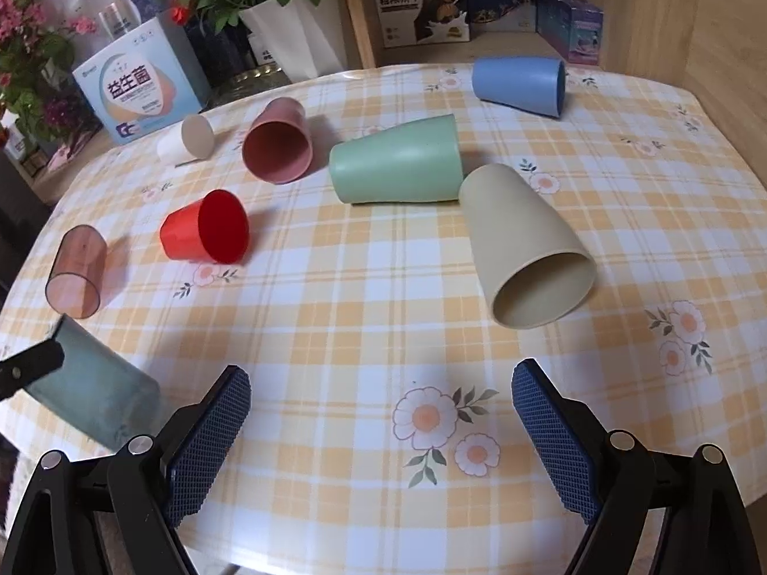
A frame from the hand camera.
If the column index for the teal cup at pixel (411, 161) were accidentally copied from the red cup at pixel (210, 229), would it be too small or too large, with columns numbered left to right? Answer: Too small.
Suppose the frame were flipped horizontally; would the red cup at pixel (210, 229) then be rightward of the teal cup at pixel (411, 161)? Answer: Yes.
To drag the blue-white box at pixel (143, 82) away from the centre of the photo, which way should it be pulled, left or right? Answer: Left.
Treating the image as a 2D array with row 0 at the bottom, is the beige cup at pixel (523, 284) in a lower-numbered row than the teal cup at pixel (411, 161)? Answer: Yes.
